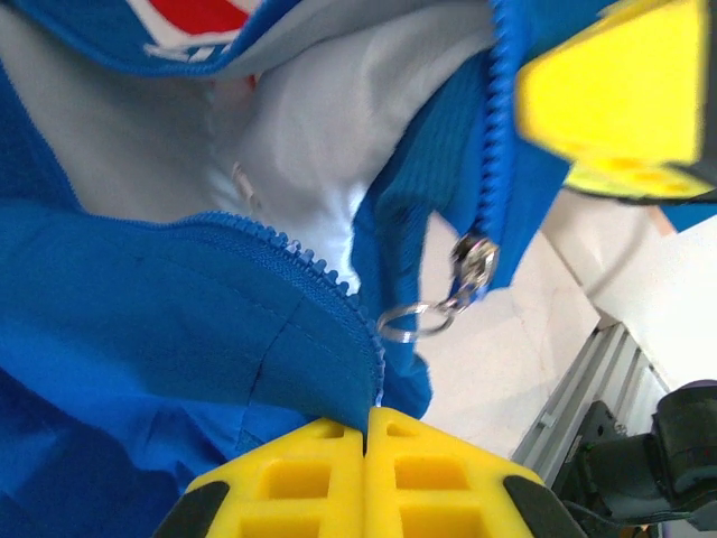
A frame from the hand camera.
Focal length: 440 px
What is the depth value of the zipper slider at [475, 261]?
[A] 9.0 inches [B] 4.1 inches
[B] 4.1 inches
need distance the point at [674, 110] to the zipper slider at [475, 261]
[A] 1.0 inches [B] 0.5 inches [C] 4.2 inches [D] 2.0 inches
[D] 2.0 inches
Out of the point at [523, 409] and the point at [674, 110], which one is the farther away?
[A] the point at [523, 409] [B] the point at [674, 110]
[A] the point at [523, 409]
Is it the point at [668, 21] or the point at [611, 400] that's closer to the camera?
[A] the point at [668, 21] [B] the point at [611, 400]
[A] the point at [668, 21]
